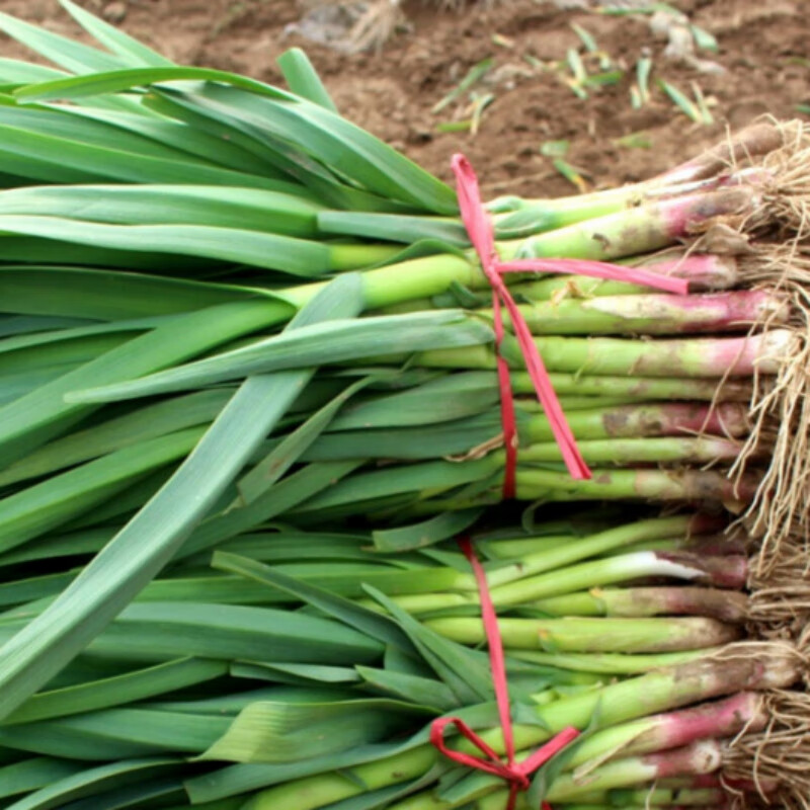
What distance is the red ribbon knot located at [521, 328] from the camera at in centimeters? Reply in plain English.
About 75.0 centimeters from the camera.
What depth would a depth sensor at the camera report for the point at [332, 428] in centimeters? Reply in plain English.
The point at [332, 428] sits about 73.1 centimeters away.
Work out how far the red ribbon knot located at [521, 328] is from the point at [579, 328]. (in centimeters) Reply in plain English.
My estimate is 3.4 centimeters.
